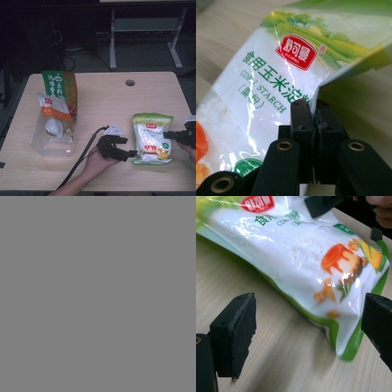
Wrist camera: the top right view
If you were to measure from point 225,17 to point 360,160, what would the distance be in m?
0.333

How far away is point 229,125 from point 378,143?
0.106 meters

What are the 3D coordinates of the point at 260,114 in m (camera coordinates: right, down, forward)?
(-0.021, 0.010, 0.122)

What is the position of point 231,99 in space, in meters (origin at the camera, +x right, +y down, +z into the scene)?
(-0.047, 0.001, 0.142)

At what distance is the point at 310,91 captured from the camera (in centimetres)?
10.9

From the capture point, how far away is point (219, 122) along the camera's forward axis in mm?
139

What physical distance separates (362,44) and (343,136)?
0.151ft

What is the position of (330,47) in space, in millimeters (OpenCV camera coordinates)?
(19, -26, 103)

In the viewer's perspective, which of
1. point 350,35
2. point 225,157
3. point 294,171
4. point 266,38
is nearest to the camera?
point 294,171

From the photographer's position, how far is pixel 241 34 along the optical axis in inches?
10.84

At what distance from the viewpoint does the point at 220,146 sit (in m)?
0.129

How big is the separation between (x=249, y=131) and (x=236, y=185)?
2.71 inches

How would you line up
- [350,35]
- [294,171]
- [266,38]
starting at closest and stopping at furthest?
[294,171] < [350,35] < [266,38]

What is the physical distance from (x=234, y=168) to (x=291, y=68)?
7.1 centimetres

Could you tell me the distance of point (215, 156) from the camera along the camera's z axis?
0.420ft

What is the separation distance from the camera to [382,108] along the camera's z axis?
0.496 ft

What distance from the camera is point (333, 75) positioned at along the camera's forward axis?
9.4cm

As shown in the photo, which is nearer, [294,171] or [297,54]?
[294,171]

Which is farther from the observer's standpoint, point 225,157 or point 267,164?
point 225,157

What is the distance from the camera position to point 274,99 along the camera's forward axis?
122mm

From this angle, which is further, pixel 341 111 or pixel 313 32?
pixel 341 111

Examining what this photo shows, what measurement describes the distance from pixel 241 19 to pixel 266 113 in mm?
231

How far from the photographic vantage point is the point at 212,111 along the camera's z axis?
149 mm
